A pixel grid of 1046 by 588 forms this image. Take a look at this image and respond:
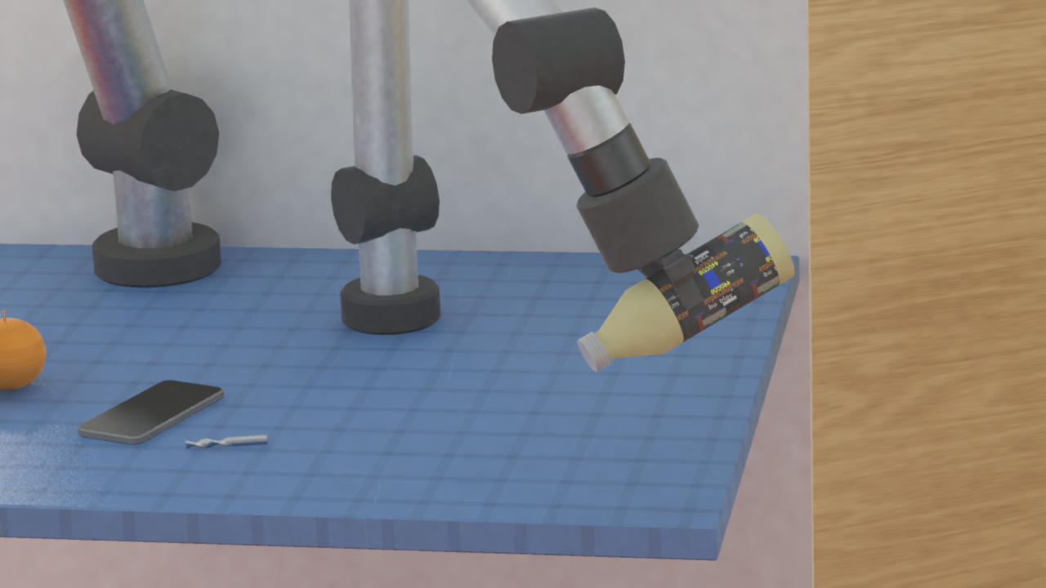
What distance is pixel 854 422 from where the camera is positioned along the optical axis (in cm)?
334.1

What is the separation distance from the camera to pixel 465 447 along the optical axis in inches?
105.48

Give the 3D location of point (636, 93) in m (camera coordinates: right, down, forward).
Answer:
(0.115, -0.204, 3.158)

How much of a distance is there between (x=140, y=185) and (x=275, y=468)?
592mm

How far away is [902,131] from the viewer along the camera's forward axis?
3.26m

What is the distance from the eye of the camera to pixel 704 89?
3144 mm

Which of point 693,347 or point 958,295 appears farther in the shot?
point 958,295

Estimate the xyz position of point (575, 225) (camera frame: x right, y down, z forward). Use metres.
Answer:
(0.055, -0.071, 3.212)

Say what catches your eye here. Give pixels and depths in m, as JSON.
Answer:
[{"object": "phone", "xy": [150, 412], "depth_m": 2.771}]

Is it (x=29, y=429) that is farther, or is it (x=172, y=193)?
(x=172, y=193)

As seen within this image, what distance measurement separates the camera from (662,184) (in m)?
2.47

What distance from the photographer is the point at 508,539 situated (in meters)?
2.52

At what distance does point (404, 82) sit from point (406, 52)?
0.03m

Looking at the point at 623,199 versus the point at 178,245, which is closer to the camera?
the point at 623,199

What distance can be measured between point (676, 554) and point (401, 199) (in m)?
0.60

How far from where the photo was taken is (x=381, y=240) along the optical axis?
297.2 centimetres

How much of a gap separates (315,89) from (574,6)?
0.29 metres

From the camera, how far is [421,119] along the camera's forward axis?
320.6cm
